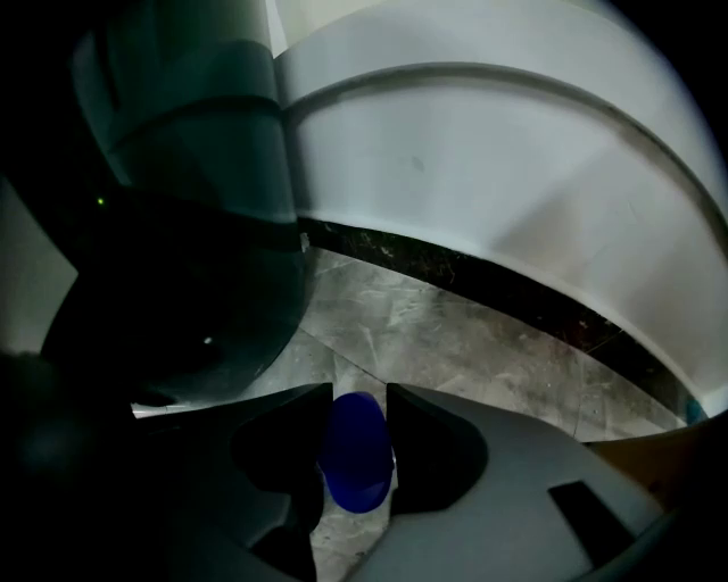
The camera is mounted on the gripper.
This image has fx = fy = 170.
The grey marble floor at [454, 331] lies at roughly 250mm from the camera.
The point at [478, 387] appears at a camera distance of 201mm.
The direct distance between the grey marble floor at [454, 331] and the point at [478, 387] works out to 91mm.
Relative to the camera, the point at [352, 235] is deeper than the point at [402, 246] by 55mm.
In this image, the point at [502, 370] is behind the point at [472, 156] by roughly 62mm.
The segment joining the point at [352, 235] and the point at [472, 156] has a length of 250mm.
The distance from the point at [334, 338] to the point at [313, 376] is 76mm.
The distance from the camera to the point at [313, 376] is 270mm.
